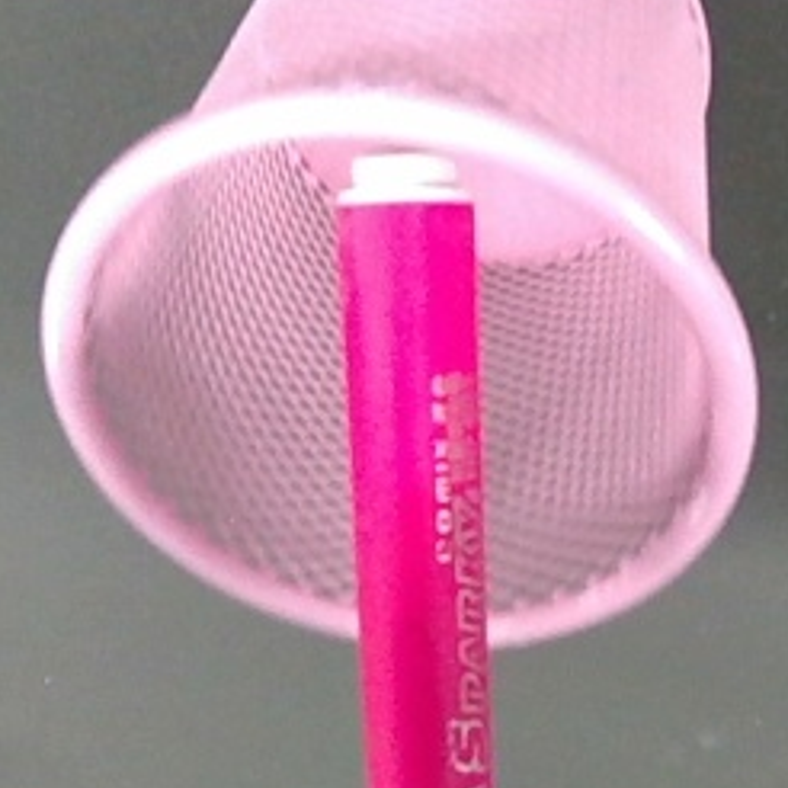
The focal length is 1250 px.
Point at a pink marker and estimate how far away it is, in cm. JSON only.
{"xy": [411, 222], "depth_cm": 12.9}
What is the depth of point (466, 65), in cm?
13.9
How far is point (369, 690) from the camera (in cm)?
14.4
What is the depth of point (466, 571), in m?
0.139
